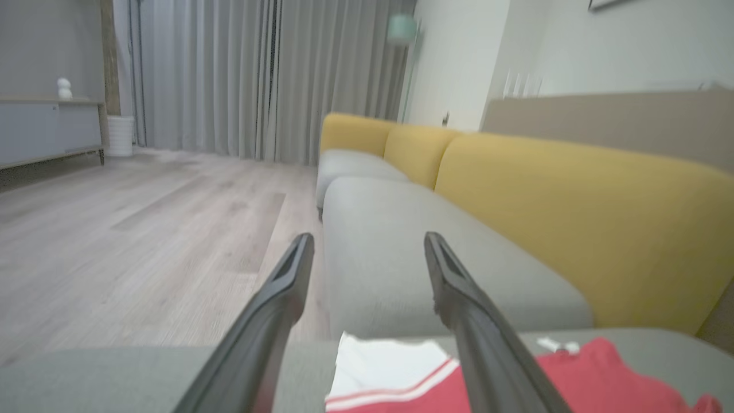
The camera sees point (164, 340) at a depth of 0.74 m.
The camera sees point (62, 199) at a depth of 1.44 m.
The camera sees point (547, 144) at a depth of 0.95 m.
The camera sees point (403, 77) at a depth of 3.37 m.
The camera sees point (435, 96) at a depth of 2.45 m.
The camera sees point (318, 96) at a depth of 3.26 m.
